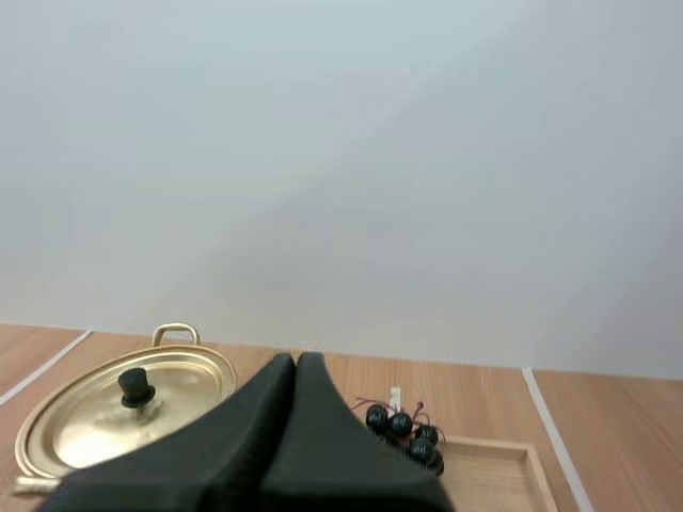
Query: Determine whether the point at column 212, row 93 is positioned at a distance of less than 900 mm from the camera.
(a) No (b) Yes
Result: b
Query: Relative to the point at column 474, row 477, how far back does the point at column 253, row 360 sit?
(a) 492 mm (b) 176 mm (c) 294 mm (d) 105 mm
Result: b
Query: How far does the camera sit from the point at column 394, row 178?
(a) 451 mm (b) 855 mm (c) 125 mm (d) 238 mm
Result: a
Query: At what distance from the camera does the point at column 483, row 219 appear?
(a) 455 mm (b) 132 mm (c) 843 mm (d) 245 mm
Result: a
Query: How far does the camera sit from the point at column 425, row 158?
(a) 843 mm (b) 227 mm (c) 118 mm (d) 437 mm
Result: d
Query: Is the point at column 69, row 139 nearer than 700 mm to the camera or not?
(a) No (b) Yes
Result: b
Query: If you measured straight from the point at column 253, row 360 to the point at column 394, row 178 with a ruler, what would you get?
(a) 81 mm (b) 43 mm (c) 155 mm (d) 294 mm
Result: d
